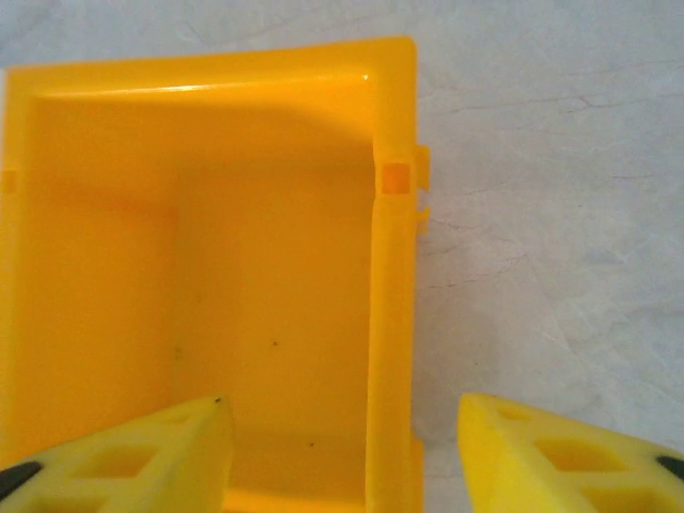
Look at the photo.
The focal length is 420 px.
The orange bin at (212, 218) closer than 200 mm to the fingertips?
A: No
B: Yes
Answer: B
